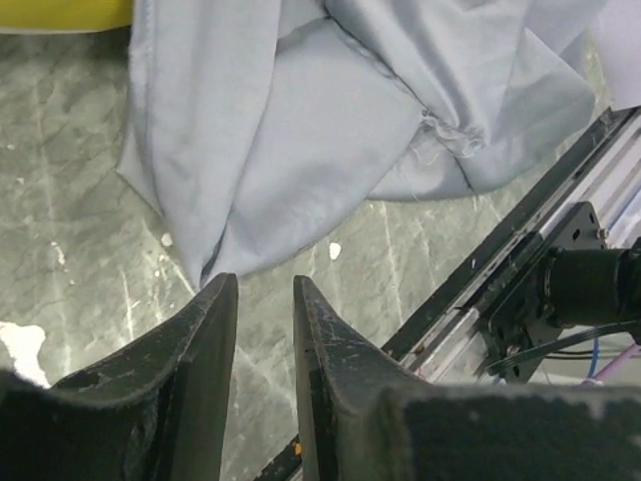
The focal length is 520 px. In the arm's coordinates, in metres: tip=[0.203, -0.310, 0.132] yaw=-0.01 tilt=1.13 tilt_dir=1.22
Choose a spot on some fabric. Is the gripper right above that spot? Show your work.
Fabric: pixel (332, 56)
Spot straight below the gripper: (142, 295)
Error right in the image ≈ 0.099 m
Error up in the image ≈ 0.140 m
Image right, in the arm's axes = (cos(yaw), sin(yaw)) = (cos(-0.01), sin(-0.01)) = (1.000, -0.010)
Image up, in the arm's axes = (-sin(yaw), cos(yaw)) = (0.010, 1.000)
Move = error right × image right + error up × image up = 0.099 × (1.000, -0.010) + 0.140 × (0.010, 1.000) = (0.100, 0.139) m
New position = tip + move = (0.203, -0.310) + (0.100, 0.139) = (0.303, -0.171) m
Length of the move = √(0.100² + 0.139²) = 0.171 m
Lined up (within 0.02 m)? 0.171 ≥ 0.02, so no
